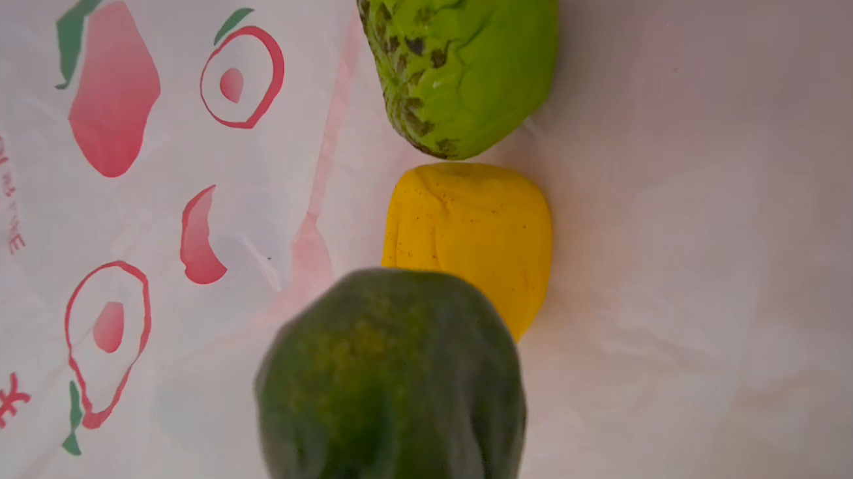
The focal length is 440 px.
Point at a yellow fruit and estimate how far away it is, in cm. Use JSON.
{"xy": [467, 216], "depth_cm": 15.7}
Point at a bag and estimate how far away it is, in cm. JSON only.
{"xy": [767, 320], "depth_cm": 12.8}
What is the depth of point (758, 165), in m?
0.121
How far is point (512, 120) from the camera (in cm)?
15.0
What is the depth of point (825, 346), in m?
0.118
